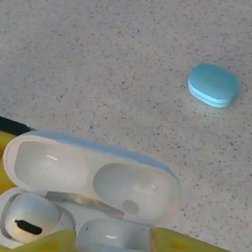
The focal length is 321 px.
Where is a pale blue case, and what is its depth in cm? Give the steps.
Location: (213, 86)
Opposite edges: (189, 73), (236, 97)
Span in pixels = √((236 - 189)² + (97 - 73)²) = 53 px
Real span ≈ 5.9 cm
Depth = focal length × real span / span in pixels = 321 × 5.9 / 53 = 35.7 cm
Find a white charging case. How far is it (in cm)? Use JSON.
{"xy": [91, 177], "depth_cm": 10.2}
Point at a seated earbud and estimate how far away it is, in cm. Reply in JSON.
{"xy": [27, 220], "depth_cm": 9.9}
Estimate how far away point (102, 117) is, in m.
0.406
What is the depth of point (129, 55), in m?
0.435
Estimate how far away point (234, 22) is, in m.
0.422
